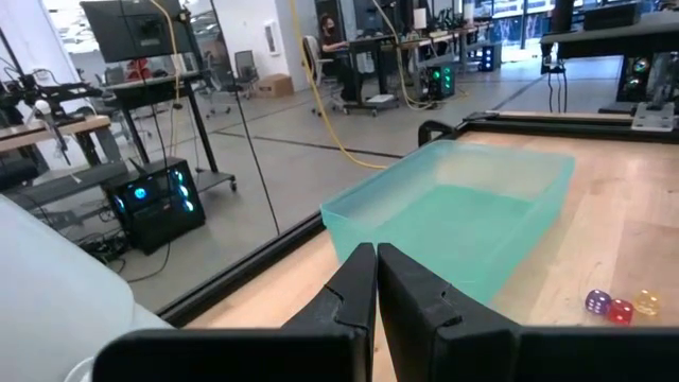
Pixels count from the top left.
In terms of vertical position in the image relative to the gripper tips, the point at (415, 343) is further down.
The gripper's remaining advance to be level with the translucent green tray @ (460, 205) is 32.9 centimeters.
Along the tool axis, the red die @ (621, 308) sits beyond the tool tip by 11.6 centimeters.
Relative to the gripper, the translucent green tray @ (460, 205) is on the right.
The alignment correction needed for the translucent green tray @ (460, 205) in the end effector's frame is 14.7 centimeters to the right and 11.4 centimeters down.
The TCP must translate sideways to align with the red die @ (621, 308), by 20.0 centimeters to the right.
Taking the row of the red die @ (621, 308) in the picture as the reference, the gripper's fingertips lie above it.
